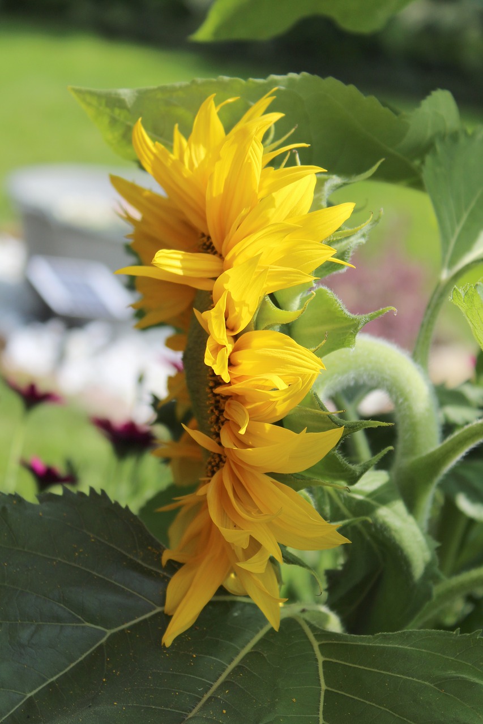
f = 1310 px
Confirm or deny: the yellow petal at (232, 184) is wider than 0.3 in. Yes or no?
Yes.
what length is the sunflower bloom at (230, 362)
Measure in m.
0.188
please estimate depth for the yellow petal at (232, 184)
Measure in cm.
47.4
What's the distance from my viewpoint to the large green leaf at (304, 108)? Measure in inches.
20.4
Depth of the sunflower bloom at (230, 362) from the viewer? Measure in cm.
46.5
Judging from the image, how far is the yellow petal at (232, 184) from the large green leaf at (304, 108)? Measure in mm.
63
